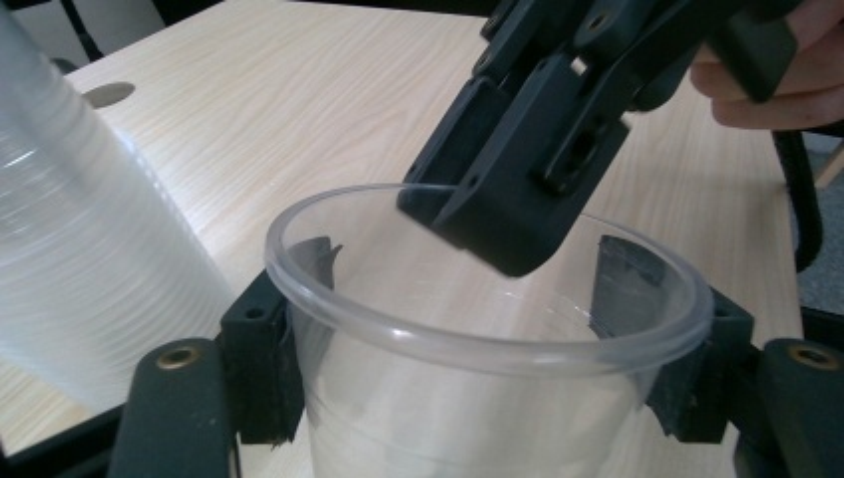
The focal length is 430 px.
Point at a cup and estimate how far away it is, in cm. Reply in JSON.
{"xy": [478, 373], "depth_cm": 5.7}
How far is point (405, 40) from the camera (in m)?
0.414
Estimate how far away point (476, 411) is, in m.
0.060
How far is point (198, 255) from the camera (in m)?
0.174
